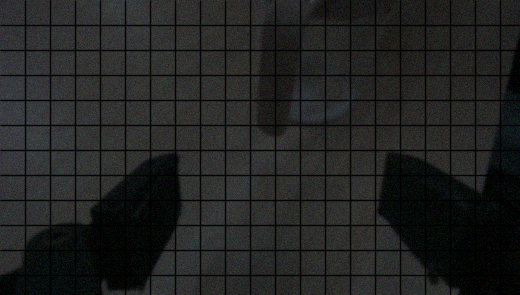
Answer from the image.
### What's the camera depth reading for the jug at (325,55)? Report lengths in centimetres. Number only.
14.6

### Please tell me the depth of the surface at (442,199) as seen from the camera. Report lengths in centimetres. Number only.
6.7

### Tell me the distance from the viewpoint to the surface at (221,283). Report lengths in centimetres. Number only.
12.5

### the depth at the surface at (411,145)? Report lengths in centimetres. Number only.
17.9

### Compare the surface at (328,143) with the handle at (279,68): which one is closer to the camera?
handle at (279,68)

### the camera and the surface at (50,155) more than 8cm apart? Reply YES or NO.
YES

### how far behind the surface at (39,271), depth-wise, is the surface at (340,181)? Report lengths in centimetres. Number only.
11.1

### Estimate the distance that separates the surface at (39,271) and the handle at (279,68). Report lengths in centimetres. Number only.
10.2

